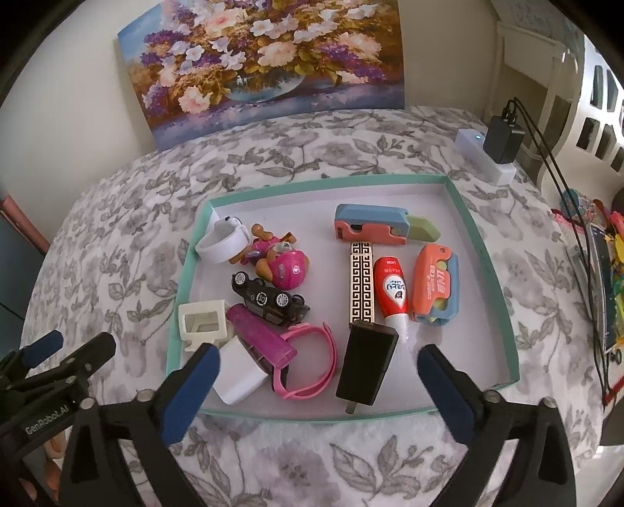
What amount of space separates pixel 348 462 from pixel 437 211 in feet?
0.88

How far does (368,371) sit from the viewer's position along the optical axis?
0.474 feet

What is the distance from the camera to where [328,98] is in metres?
0.39

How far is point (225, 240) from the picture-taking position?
0.21m

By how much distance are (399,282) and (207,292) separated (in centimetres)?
19.1

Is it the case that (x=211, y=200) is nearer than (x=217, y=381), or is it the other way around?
(x=217, y=381)

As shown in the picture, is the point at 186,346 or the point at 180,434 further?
the point at 186,346

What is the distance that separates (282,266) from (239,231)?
66 millimetres

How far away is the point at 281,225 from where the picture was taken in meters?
0.26

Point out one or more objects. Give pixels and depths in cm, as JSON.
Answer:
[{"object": "teal-rimmed tray", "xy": [478, 273], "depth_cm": 19.9}, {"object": "black toy car", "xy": [269, 298], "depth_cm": 18.8}, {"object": "red bottle", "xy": [391, 293], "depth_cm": 18.7}, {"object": "magenta tube", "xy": [261, 335], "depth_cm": 17.4}, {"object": "black charger", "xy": [366, 362], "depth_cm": 14.5}, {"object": "white charger block", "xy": [240, 370], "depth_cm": 16.6}]

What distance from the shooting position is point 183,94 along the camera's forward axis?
1.175 ft

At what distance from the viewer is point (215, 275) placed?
0.24 metres

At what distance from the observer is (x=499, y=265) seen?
0.678 ft

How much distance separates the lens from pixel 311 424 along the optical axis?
164mm

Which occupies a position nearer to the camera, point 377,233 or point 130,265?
point 377,233

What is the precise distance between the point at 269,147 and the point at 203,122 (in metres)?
0.23

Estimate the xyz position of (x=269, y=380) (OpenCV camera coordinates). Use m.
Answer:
(-0.039, 0.089, 0.186)

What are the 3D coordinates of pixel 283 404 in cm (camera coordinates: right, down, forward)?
(-2.7, 10.7, 17.5)
